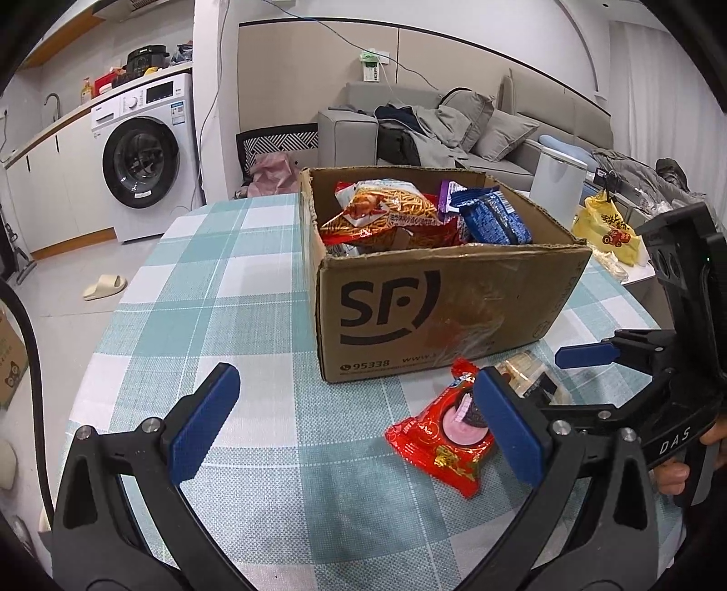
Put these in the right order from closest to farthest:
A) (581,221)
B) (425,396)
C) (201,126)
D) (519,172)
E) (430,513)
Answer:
(430,513) < (425,396) < (581,221) < (201,126) < (519,172)

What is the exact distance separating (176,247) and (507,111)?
2880 millimetres

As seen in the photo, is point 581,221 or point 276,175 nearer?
point 581,221

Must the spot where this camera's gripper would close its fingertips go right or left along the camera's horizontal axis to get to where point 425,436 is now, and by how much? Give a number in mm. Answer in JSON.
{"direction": "right", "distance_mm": 48}

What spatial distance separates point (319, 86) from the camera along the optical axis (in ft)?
5.878

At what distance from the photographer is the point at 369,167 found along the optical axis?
0.987 feet

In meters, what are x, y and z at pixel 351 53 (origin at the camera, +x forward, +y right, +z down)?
(1.661, -0.039, -1.844)

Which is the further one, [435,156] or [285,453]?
[435,156]

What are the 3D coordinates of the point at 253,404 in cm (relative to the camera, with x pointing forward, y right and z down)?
(20.7, -8.6, 9.9)

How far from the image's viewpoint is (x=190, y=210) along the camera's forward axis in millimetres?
1530

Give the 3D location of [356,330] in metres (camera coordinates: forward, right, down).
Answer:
(0.186, 0.000, 0.030)

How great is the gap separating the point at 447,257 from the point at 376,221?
0.063 meters

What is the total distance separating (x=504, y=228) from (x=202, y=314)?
328mm

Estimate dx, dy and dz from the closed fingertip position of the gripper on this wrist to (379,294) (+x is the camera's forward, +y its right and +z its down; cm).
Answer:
(3.7, 1.4, -2.9)

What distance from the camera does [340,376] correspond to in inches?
8.67

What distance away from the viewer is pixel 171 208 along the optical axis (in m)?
1.489

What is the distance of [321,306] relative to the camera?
16.8 centimetres

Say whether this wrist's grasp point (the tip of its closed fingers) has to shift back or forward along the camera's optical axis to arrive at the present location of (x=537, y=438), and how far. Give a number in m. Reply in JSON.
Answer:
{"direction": "back", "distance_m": 0.071}

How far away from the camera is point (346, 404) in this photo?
8.53 inches

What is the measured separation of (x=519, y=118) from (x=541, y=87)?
1029 millimetres

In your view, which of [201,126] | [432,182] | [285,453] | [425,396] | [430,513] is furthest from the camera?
[201,126]

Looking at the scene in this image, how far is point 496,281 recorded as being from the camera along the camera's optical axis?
0.595 feet

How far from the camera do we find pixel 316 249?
0.552 ft

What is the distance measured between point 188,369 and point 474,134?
209.5cm

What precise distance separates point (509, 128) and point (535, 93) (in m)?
1.073

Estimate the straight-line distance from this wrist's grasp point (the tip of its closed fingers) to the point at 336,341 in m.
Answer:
0.061
